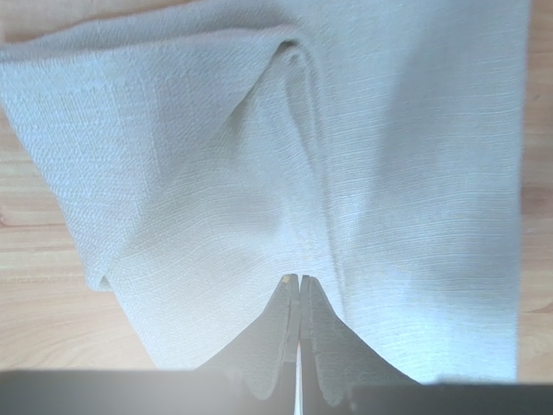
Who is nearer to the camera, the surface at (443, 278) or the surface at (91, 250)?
the surface at (91, 250)
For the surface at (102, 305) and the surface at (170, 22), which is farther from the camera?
the surface at (102, 305)
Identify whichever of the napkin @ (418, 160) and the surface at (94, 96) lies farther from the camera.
the napkin @ (418, 160)
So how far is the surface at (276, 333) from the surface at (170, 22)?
about 9.8 centimeters
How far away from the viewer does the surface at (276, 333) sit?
about 9.5 centimeters
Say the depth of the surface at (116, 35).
about 14.0 centimeters
